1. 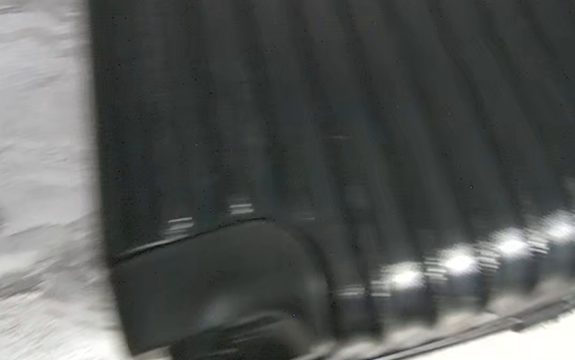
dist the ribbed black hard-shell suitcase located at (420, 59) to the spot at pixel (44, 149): 14.1 inches
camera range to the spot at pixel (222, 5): 6.9 inches
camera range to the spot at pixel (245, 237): 6.1 inches
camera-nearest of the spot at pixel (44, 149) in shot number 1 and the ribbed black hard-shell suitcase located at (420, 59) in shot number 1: The ribbed black hard-shell suitcase located at (420, 59) in shot number 1
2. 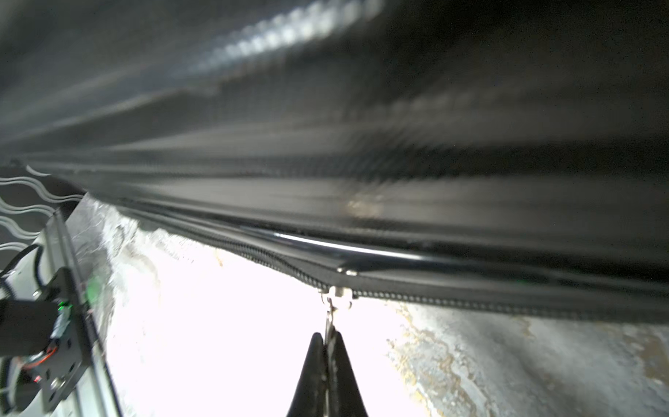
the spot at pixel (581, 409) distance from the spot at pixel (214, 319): 10.4 inches
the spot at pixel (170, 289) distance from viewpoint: 10.9 inches
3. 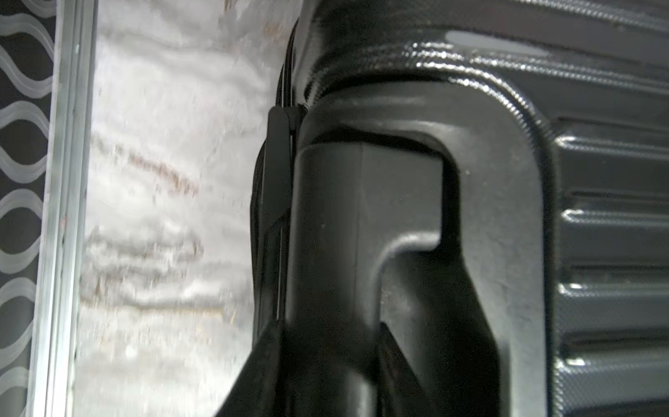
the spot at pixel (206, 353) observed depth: 11.2 inches
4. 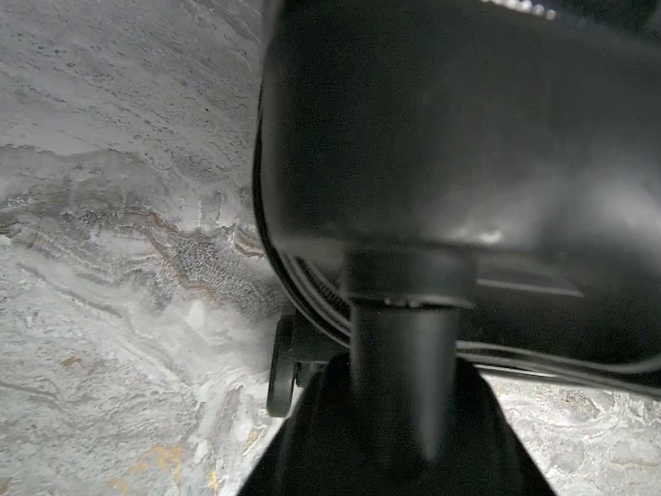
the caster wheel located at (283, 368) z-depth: 8.4 inches
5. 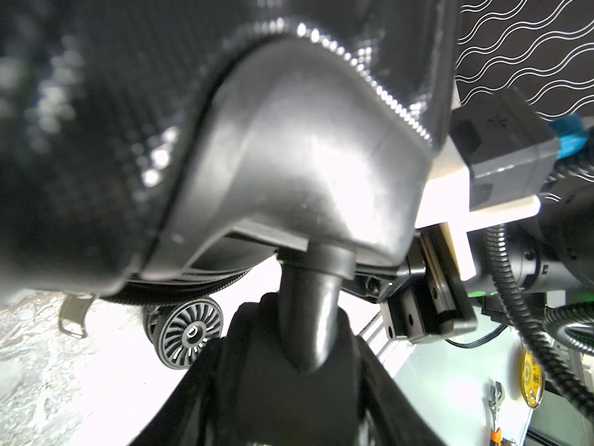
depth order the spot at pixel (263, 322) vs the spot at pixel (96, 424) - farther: The spot at pixel (96, 424)
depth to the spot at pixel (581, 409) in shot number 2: 4.8 inches
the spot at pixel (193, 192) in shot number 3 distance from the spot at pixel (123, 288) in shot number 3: 4.2 inches
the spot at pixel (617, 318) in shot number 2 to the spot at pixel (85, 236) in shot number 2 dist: 25.0 inches
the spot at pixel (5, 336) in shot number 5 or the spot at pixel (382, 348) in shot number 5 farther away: The spot at pixel (382, 348) in shot number 5
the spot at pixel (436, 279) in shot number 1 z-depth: 5.9 inches
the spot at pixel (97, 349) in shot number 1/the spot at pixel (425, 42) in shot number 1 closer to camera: The spot at pixel (425, 42) in shot number 1
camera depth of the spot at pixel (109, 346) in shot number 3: 10.7 inches
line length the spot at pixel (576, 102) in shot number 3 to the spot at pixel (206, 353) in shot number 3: 12.9 inches
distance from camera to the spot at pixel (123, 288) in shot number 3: 10.7 inches
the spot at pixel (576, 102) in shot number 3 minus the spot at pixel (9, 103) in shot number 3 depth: -6.4 inches
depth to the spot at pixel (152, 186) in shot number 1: 6.4 inches
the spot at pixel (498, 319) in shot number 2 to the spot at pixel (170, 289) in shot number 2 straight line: 12.4 inches
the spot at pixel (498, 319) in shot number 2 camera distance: 5.8 inches
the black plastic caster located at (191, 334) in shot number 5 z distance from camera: 8.5 inches
